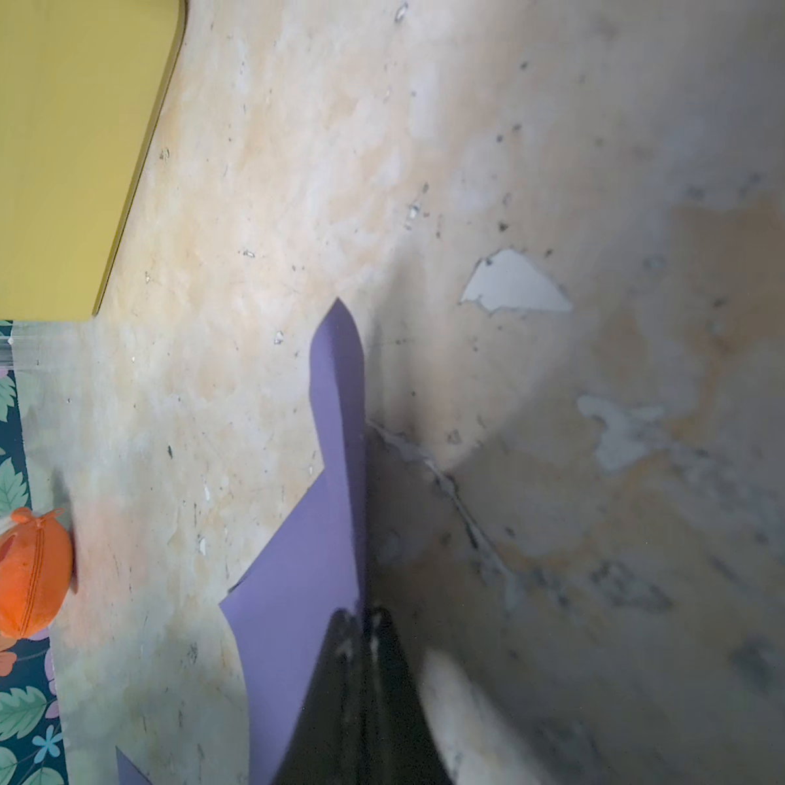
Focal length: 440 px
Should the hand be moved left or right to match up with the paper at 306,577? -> left
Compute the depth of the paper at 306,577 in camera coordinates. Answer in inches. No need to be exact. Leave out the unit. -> 5
